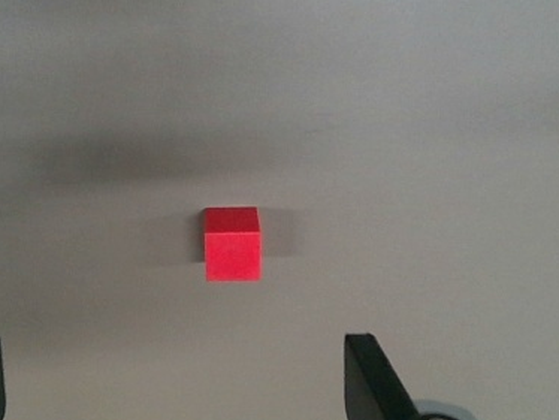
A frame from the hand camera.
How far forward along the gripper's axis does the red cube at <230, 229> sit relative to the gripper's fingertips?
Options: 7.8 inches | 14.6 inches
7.8 inches
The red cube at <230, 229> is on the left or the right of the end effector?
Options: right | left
right
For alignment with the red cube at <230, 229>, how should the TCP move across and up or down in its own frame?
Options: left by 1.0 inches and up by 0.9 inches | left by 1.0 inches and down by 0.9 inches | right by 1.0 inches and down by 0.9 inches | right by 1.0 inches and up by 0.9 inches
right by 1.0 inches and down by 0.9 inches
